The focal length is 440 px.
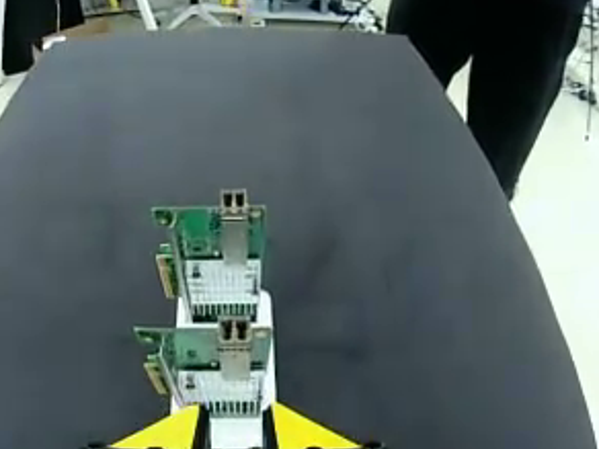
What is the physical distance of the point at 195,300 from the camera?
298 millimetres

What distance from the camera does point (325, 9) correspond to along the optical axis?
7.914 ft

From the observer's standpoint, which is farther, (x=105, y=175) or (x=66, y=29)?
(x=66, y=29)

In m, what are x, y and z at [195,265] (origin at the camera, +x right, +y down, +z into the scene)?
(-0.065, 0.026, 0.269)

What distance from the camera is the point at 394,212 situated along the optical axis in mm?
449

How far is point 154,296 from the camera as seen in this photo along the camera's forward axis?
36.0cm

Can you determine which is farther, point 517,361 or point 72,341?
point 517,361

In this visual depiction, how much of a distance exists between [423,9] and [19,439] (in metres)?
1.000

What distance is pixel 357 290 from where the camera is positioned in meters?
0.382

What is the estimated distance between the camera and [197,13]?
7.570ft

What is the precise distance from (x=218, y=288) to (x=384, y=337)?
0.152 m

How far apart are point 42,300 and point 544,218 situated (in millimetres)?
1797

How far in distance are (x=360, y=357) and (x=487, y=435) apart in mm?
128

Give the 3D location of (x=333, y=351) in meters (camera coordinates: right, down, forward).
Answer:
(0.029, 0.103, 0.342)

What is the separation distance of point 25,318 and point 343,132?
0.412 metres

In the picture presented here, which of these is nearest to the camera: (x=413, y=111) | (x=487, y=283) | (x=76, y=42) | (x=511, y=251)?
(x=487, y=283)

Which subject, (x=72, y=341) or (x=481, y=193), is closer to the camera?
(x=72, y=341)

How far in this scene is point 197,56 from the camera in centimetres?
63.3

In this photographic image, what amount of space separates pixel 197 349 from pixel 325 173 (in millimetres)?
311

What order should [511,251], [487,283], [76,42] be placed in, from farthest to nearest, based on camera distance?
[76,42] → [511,251] → [487,283]

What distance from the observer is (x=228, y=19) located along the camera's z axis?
246.4 cm

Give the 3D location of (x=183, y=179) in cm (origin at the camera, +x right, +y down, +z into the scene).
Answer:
(-12.4, -5.0, 45.6)

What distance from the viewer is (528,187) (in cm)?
172.9
